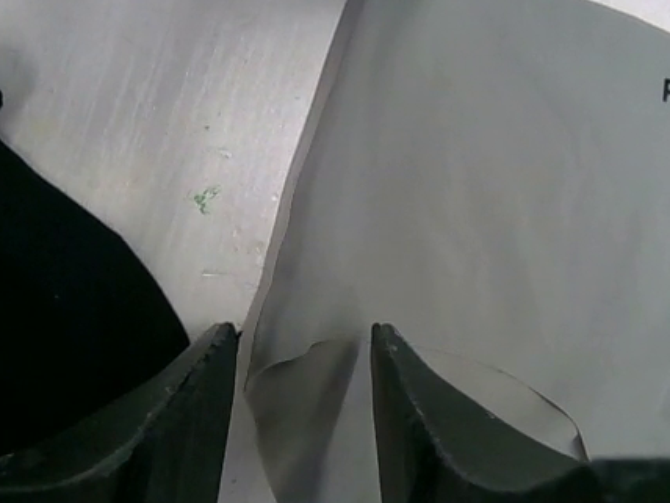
Question: Estimate the distance from the camera to the surface at 515,392.
A) 8.8 cm
B) 35.7 cm
C) 17.8 cm
Answer: C) 17.8 cm

Question: Estimate depth: the surface at 201,387.
A) 35.1 cm
B) 19.2 cm
C) 64.3 cm
D) 10.5 cm
Answer: D) 10.5 cm

Question: Tell me the distance between the camera and the surface at 279,328.
A) 15.8 cm
B) 23.9 cm
Answer: A) 15.8 cm

Question: how far apart the surface at 115,25 and the surface at 93,480
A) 5.4 cm
B) 2.4 cm
C) 11.7 cm
D) 1.1 cm
Answer: C) 11.7 cm

Question: I want to know how far the surface at 115,25 is from the camera.
A) 8.5 cm
B) 14.5 cm
C) 5.0 cm
Answer: B) 14.5 cm

Question: What's the spatial distance between the surface at 185,218 and the surface at 279,328?
A) 26.5 cm
B) 3.7 cm
C) 13.7 cm
D) 7.1 cm
Answer: B) 3.7 cm

Question: Which is at less depth: the surface at 497,337 or the surface at 185,218?
A) the surface at 185,218
B) the surface at 497,337
Answer: A) the surface at 185,218

